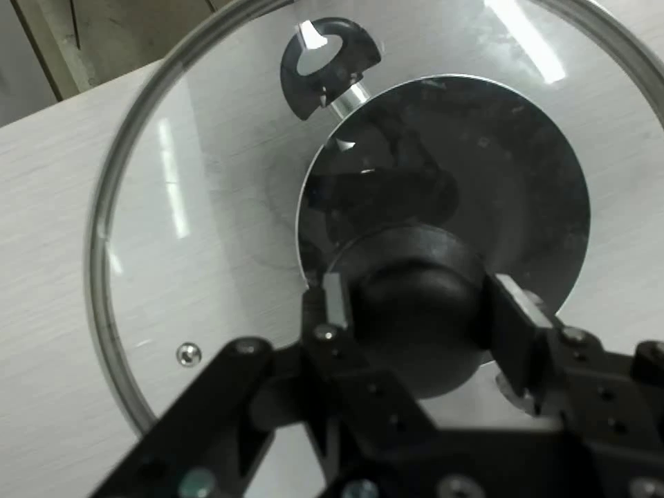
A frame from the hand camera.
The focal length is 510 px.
[INFO] the spot at 490,474 vs the spot at 344,330 farther: spot at 344,330
[INFO] the pot near 535,187 vs the spot at 267,358 farther: pot near 535,187
[INFO] the spot at 537,196 vs the spot at 429,474 farther: spot at 537,196
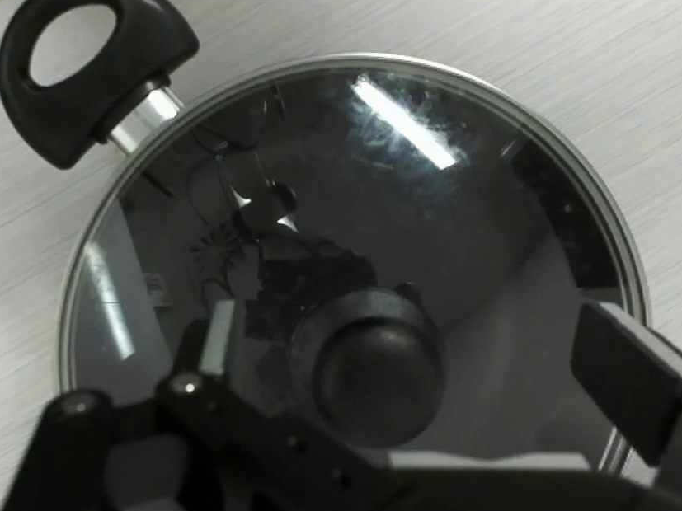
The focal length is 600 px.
[INFO] the spot at 496,472 vs the spot at 57,49 farther: spot at 57,49
[INFO] the spot at 163,443 vs the spot at 71,223 farther: spot at 71,223
[INFO] the spot at 255,25 vs the spot at 184,448 farther: spot at 255,25
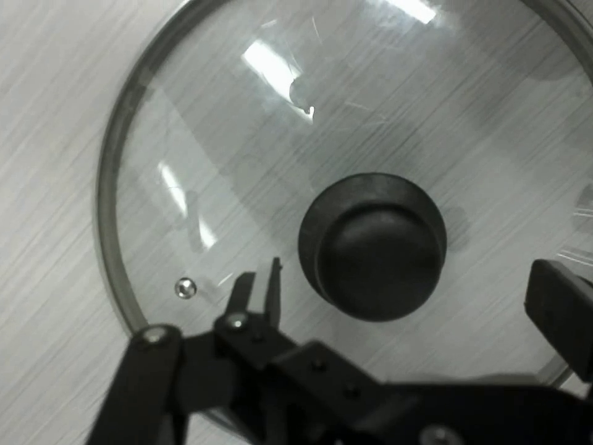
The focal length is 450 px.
[INFO] the spot at 197,254 vs the knob near 378,260 farther: spot at 197,254
[INFO] the spot at 269,209 vs the spot at 151,335 farther: spot at 269,209
[INFO] the spot at 460,359 vs the spot at 437,260 farther: spot at 460,359
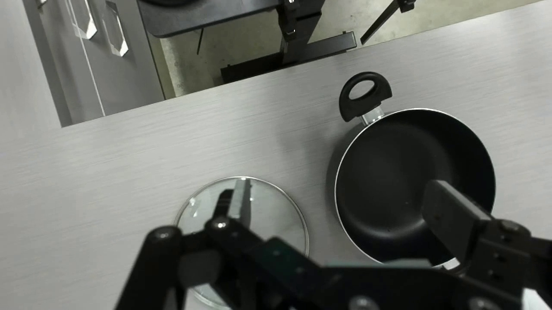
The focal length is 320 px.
[INFO] the spot at 258,22 vs the lid near 278,215 farther: spot at 258,22
[INFO] the spot at 243,128 vs the spot at 233,210 farther: spot at 243,128
[INFO] the spot at 309,243 vs the spot at 452,125 farther: spot at 309,243
